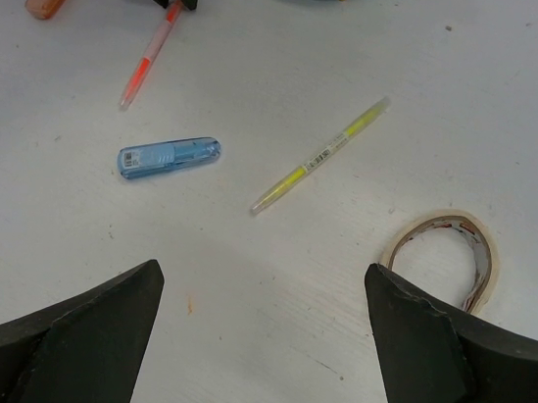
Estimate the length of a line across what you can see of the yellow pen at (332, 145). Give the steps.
Physical span ≈ 15.7 cm
Opposite edges: (251, 212), (389, 100)
Span in pixels = √((389 - 251)² + (212 - 100)²) = 178 px
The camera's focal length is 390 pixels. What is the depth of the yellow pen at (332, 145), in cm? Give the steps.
Distance = focal length · physical span / span in pixels = 390 · 15.7 / 178 = 34.4 cm
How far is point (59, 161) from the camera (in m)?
0.34
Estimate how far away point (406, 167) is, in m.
0.32
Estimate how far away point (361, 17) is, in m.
0.37
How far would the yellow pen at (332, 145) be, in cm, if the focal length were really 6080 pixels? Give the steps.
Distance = focal length · physical span / span in pixels = 6080 · 15.7 / 178 = 536.3 cm
